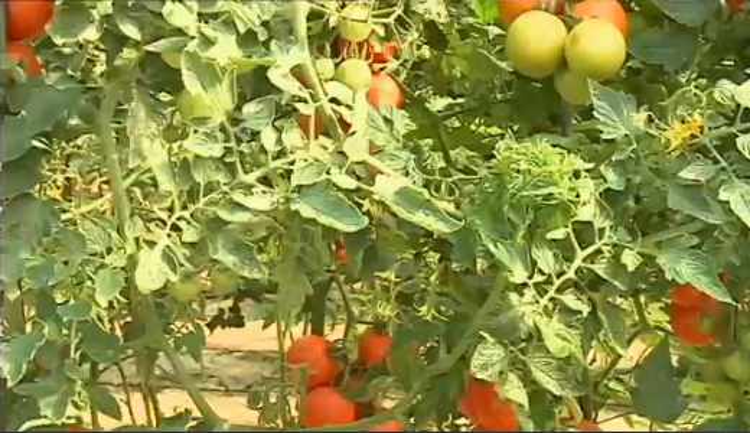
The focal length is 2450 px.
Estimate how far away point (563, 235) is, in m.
2.440
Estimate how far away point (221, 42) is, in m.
2.396
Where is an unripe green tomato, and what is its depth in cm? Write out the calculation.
Location: (535, 44)
Edges: (531, 77), (541, 10)
Size in pixels = sqrt((541 - 531)^2 + (77 - 10)^2) = 68 px
True size ≈ 7.4 cm
Depth = focal length * true size / size in pixels = 2450 * 7.4 / 68 = 266.6 cm
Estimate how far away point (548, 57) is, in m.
2.701
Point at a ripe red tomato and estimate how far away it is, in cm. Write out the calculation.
Location: (328, 409)
Edges: (305, 409), (355, 409)
Size in pixels = 355 - 305 = 50 px
True size ≈ 5.3 cm
Depth = focal length * true size / size in pixels = 2450 * 5.3 / 50 = 259.7 cm
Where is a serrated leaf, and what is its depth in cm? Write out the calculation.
Location: (414, 205)
Edges: (375, 181), (456, 230)
Size in pixels = sqrt((456 - 375)^2 + (230 - 181)^2) = 95 px
True size ≈ 9.5 cm
Depth = focal length * true size / size in pixels = 2450 * 9.5 / 95 = 245.0 cm
